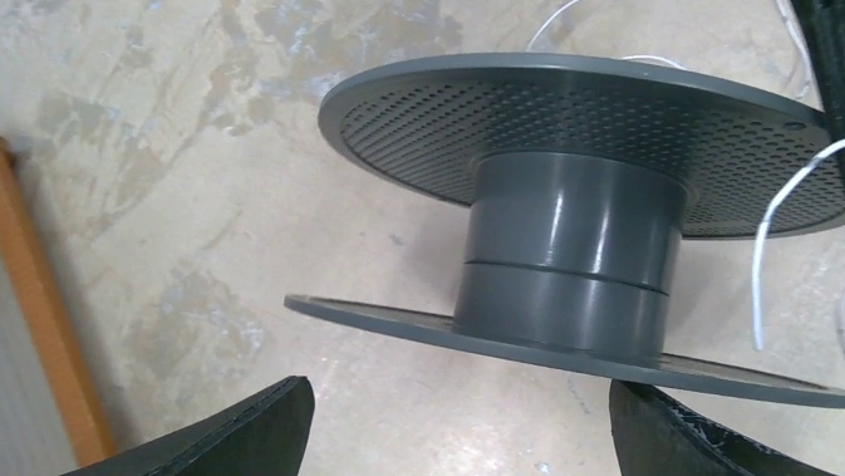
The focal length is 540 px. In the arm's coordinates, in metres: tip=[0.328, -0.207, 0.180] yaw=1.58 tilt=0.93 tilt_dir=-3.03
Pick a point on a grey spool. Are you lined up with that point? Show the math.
Grey spool: at (608, 157)
Spot straight below the gripper: (512, 365)
Offset right in the image ≈ 0.040 m
Offset up in the image ≈ 0.058 m
Image right, in the arm's axes = (cos(yaw), sin(yaw)) = (cos(1.58), sin(1.58)) = (-0.009, 1.000)
Image up, in the arm's axes = (-sin(yaw), cos(yaw)) = (-1.000, -0.009)
Move = offset right × image right + offset up × image up = 0.040 × (-0.009, 1.000) + 0.058 × (-1.000, -0.009) = (-0.058, 0.039) m
Goal = tip + move = (0.328, -0.207) + (-0.058, 0.039) = (0.270, -0.168) m
Distance to move = √((-0.058)² + 0.039²) = 0.070 m
Lined up (within 0.02 m)? 0.070 ≥ 0.02, so no
